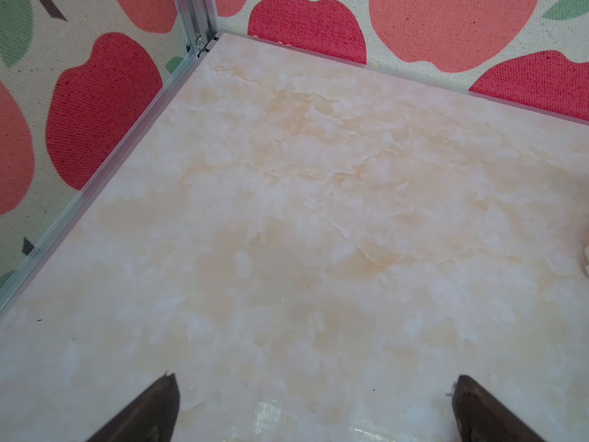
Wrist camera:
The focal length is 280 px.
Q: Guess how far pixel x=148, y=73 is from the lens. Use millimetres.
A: 400
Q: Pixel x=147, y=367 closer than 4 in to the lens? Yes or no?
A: no
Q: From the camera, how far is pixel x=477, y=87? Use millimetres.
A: 389
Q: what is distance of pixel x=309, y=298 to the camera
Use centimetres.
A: 23.7
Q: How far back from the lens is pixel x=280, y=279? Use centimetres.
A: 24.5
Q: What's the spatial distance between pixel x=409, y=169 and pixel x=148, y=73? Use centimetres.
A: 36.1
